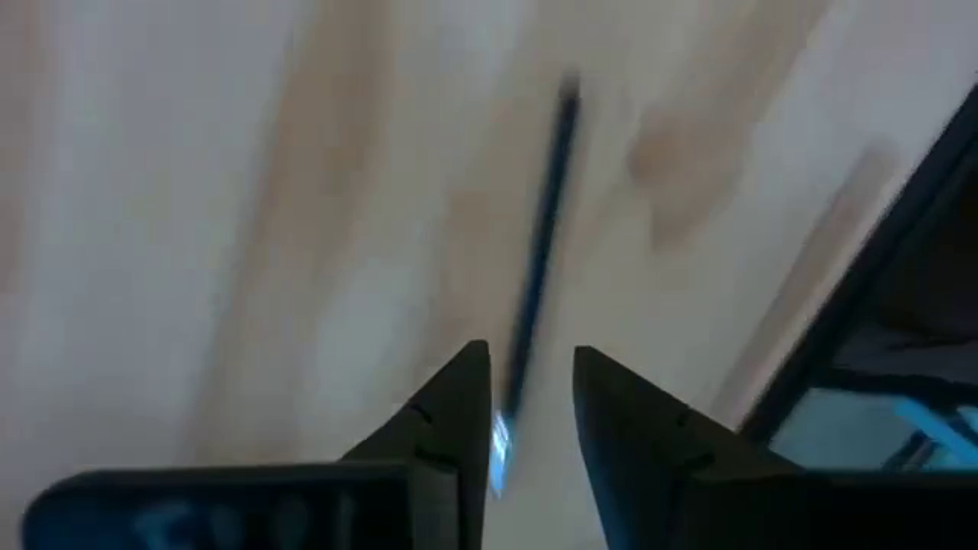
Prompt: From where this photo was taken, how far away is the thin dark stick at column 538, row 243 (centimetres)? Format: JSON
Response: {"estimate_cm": 15.1}

